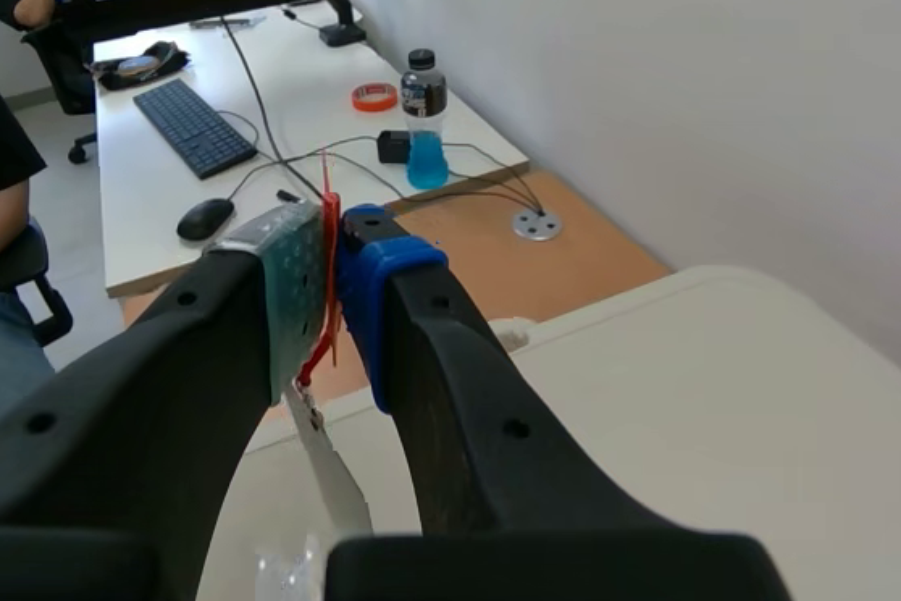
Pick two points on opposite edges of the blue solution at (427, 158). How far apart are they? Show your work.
Physical span ≈ 9.6 cm
Edge pixels: (427, 131), (427, 189)
Span in the image = 189 − 131 = 58 px
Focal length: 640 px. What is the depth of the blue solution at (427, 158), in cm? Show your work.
Depth = focal length × physical span / span in the image = 640 × 9.6 / 58 = 105.9 cm
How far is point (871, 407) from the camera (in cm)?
42.3
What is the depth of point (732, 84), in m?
0.674
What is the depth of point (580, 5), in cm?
86.9
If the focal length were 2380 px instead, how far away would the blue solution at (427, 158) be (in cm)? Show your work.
Depth = focal length × physical span / span in the image = 2380 × 9.6 / 58 = 393.9 cm
